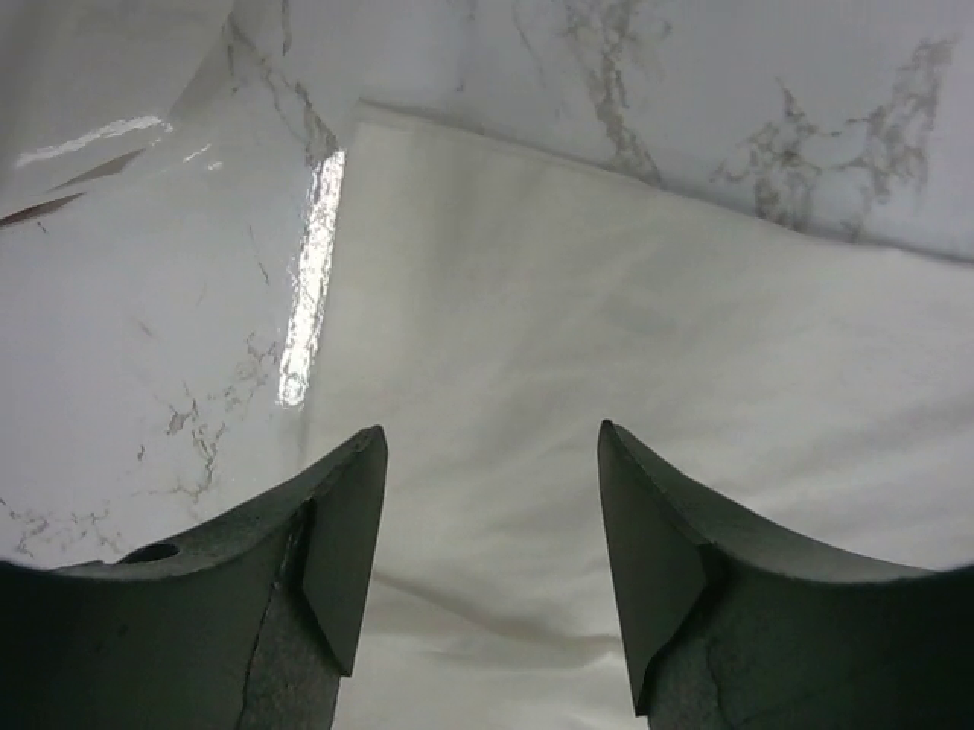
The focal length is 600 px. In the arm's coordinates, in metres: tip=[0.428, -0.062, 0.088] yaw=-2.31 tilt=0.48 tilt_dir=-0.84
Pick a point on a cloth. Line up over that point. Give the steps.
Cloth: at (522, 297)
Spot straight below the gripper: (479, 335)
Error right in the picture ≈ 0.016 m
Error up in the picture ≈ 0.014 m
Picture right, in the arm's axes = (cos(yaw), sin(yaw)) = (cos(-2.31), sin(-2.31)) = (-0.674, -0.739)
Picture up, in the arm's axes = (-sin(yaw), cos(yaw)) = (0.739, -0.674)
Move = error right * picture right + error up * picture up = 0.016 * (-0.674, -0.739) + 0.014 * (0.739, -0.674) = (0.000, -0.021) m
Goal = tip + move = (0.428, -0.062) + (0.000, -0.021) = (0.428, -0.083) m
Distance to move = sqrt(0.000^2 + (-0.021)^2) = 0.021 m
Lined up already (within 0.02 m)? 0.021 >= 0.02, so no
